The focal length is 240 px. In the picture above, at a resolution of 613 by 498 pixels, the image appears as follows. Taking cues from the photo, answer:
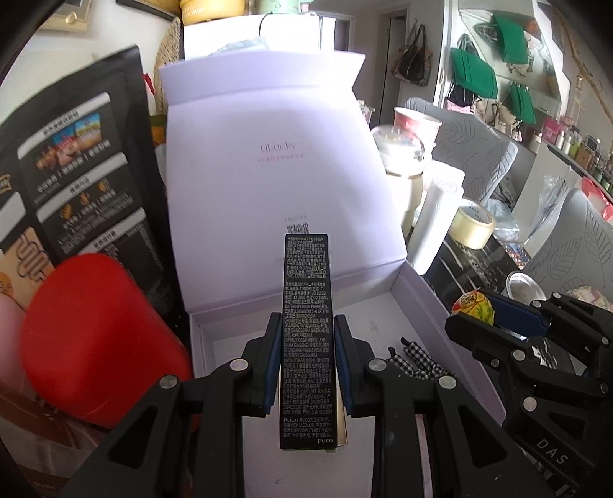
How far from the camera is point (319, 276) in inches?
4.96

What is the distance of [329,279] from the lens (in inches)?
4.92

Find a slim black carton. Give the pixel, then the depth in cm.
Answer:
[307,322], 11.1 cm

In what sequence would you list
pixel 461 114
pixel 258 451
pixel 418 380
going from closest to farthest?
pixel 418 380, pixel 258 451, pixel 461 114

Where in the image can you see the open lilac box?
[429, 307]

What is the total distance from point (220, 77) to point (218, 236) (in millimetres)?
172

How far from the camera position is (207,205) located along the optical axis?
191 mm

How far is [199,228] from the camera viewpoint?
0.187 meters

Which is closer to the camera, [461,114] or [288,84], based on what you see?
[288,84]

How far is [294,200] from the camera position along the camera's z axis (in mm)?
209

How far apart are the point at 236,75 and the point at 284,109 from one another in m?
0.068

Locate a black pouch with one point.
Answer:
[73,168]

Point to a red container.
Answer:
(96, 345)

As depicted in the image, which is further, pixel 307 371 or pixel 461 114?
pixel 461 114

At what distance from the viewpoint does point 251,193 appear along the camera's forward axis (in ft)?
0.658

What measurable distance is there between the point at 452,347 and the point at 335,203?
0.599 feet

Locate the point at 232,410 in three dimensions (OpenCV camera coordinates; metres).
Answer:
(-0.022, 0.045, 0.057)

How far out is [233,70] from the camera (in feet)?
0.581

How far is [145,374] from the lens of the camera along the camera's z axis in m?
0.094

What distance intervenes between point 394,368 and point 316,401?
0.040 metres

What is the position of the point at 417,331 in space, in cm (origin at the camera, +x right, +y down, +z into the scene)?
(12.5, 8.1, 23.3)
